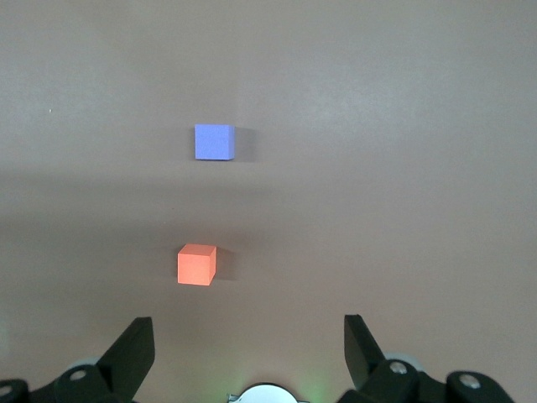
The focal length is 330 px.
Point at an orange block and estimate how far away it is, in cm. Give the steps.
Pixel: (196, 259)
Endpoints: (195, 284), (197, 244)
Size in pixels = √((197 − 195)² + (284 − 244)²) = 40 px
Actual size ≈ 7.8 cm
Depth = focal length × actual size / size in pixels = 330 × 7.8 / 40 = 64.3 cm
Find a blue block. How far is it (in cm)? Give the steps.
Pixel: (215, 138)
Endpoints: (214, 124), (214, 159)
Size in pixels = 159 − 124 = 35 px
Actual size ≈ 6.0 cm
Depth = focal length × actual size / size in pixels = 330 × 6.0 / 35 = 56.6 cm
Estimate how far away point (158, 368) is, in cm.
73.5
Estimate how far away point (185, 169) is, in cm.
64.0
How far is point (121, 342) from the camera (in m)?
0.124
